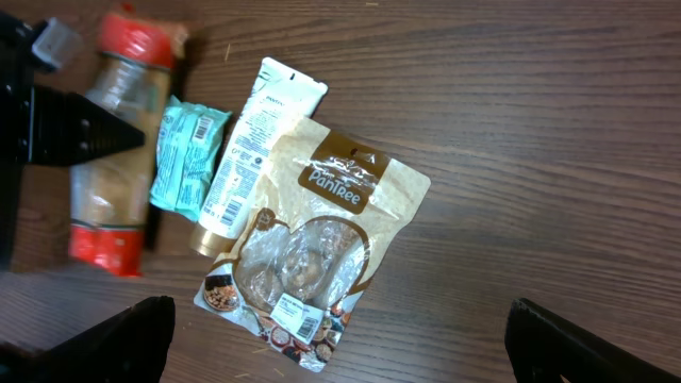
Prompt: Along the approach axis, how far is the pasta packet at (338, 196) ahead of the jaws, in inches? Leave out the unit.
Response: 8.9

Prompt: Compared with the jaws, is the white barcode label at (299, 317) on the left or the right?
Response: left

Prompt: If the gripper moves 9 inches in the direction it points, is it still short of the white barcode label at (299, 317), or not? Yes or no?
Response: No.

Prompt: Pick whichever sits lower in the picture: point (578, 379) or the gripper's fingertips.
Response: Point (578, 379).

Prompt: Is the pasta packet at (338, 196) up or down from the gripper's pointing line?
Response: down

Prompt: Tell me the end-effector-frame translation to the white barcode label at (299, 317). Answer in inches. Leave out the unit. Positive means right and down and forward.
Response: -1.5, 7.2, 7.3

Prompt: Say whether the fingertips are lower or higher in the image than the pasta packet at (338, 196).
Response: Lower.

